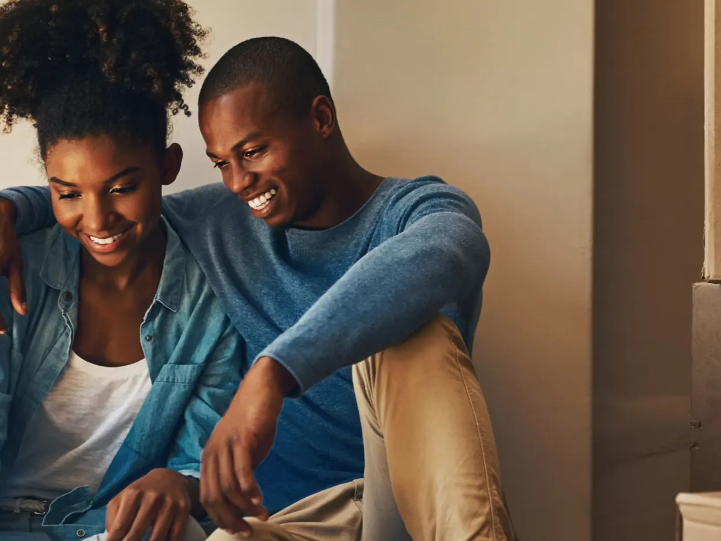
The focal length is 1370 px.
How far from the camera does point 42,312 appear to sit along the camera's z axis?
5.18 ft

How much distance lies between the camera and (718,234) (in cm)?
126

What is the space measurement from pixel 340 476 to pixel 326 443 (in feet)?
0.13

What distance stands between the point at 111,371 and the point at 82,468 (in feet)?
0.38

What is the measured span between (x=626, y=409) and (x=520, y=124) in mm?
430

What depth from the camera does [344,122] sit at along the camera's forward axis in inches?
70.2

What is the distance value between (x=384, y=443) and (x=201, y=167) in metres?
0.65

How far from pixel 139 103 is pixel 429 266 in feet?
1.47

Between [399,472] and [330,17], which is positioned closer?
[399,472]

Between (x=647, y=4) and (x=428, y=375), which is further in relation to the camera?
(x=647, y=4)

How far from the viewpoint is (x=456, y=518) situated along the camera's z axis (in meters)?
1.18

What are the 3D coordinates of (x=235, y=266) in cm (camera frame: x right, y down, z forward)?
(-14, 0, 160)

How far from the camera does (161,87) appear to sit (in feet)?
5.17

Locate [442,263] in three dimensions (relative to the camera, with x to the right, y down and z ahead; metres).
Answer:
(0.08, -0.01, 1.30)

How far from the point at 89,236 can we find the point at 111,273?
0.28 ft

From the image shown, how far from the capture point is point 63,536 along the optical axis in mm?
1515

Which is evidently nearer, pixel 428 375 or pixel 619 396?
pixel 428 375

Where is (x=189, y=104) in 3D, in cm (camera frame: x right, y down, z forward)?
(-23, -22, 185)

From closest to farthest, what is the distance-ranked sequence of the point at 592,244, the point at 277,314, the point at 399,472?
the point at 399,472, the point at 277,314, the point at 592,244

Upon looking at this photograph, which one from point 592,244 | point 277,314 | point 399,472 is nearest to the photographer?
point 399,472

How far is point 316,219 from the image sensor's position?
1550 millimetres

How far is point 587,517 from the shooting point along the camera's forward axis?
70.1 inches

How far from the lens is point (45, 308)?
1579 millimetres
